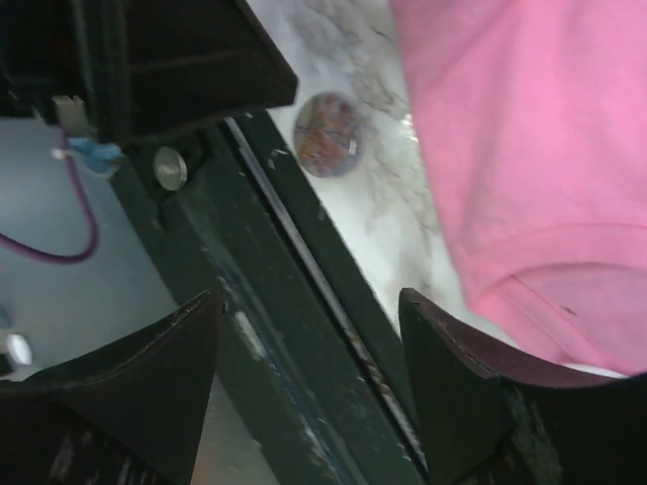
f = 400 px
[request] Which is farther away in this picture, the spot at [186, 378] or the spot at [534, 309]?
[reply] That would be the spot at [534, 309].
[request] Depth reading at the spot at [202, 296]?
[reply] It's 5.2 inches away.
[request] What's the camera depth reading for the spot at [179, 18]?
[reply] Roughly 4.8 inches from the viewpoint.
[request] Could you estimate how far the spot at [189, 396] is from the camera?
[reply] Around 4.2 inches.
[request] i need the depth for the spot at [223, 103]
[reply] Around 5.9 inches.
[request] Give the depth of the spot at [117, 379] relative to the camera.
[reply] 2.8 inches, roughly.
